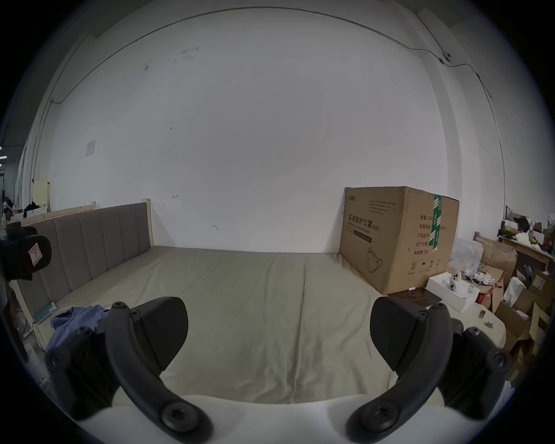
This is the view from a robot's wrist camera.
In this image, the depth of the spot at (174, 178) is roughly 1.031 meters.
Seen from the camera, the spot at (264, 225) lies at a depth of 1.126 meters.
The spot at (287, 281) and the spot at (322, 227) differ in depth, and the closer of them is the spot at (287, 281).
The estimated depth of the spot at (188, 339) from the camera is 0.353 meters.
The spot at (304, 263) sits 0.965 meters from the camera.
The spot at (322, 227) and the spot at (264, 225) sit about 0.414 meters from each other.
